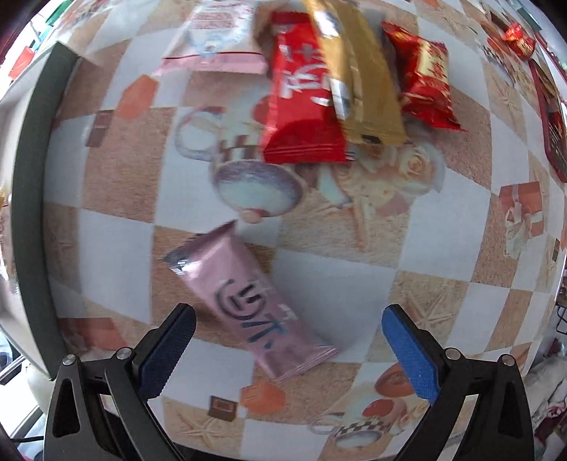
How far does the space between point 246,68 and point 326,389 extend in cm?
18.4

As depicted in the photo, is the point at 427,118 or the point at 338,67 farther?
the point at 427,118

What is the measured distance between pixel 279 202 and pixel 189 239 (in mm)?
48

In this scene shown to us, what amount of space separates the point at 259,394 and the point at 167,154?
151mm

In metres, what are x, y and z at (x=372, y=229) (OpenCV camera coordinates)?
(0.044, -0.001, 0.107)

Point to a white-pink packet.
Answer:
(220, 37)

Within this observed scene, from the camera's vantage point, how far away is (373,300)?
111 millimetres

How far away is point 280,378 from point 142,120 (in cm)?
16.5

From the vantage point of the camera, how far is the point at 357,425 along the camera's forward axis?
0.394 ft

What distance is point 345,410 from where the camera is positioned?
12.0 cm

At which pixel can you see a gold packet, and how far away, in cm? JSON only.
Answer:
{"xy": [355, 74], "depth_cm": 6.7}

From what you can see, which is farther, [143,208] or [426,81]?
[143,208]

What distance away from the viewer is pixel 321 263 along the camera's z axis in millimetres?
108

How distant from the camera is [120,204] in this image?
0.10 m

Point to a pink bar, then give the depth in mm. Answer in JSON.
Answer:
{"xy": [249, 304], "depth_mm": 98}

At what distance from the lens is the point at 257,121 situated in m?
0.10

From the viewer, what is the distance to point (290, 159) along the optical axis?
3.75 inches

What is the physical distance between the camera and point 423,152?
10.2 centimetres

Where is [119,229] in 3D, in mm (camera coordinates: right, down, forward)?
(-93, -2, 105)

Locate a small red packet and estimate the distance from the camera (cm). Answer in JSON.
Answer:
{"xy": [426, 77], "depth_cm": 7.3}

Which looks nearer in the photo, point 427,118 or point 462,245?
point 427,118
